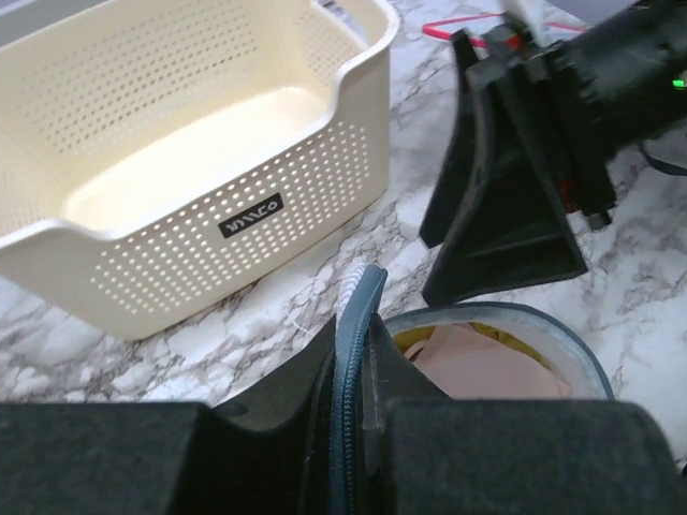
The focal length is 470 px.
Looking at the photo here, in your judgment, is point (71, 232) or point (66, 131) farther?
point (66, 131)

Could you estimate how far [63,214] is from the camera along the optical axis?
1.802ft

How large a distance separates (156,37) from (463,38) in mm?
395

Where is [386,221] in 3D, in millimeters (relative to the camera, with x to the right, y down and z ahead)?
(48, -39, 502)

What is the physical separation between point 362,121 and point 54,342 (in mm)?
373

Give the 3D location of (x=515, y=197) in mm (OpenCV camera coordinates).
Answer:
(75, -26, 197)

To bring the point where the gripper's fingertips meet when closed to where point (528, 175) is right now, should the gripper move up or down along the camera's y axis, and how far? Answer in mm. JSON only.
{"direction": "up", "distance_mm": 54}

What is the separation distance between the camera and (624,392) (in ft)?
1.25

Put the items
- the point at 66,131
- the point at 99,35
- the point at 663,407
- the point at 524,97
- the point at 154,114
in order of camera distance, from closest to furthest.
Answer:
the point at 524,97 → the point at 663,407 → the point at 99,35 → the point at 66,131 → the point at 154,114

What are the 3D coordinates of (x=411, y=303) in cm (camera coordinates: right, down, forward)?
(6.7, 4.4, 45.0)

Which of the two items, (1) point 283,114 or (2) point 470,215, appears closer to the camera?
(2) point 470,215

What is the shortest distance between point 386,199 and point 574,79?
348 mm

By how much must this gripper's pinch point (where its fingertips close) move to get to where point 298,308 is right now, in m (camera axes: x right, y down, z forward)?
(-0.046, 0.030, 0.314)

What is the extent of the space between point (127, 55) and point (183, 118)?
0.10 meters

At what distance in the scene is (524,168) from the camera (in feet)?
0.61

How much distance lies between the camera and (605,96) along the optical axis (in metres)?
0.18

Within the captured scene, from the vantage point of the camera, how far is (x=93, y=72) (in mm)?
500

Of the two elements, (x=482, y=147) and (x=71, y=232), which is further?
(x=71, y=232)

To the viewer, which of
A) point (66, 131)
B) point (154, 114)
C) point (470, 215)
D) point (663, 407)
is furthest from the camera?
point (154, 114)

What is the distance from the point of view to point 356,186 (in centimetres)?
46.3

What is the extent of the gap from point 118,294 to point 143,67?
27.7 centimetres

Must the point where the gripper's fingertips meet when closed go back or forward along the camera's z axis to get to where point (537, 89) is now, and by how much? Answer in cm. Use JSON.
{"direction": "forward", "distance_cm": 2.9}

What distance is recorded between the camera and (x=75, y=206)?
560 millimetres

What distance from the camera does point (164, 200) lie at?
54.9 cm

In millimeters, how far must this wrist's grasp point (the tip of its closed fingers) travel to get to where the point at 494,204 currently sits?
92

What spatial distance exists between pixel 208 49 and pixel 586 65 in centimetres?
47.0

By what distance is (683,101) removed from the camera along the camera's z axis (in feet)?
0.59
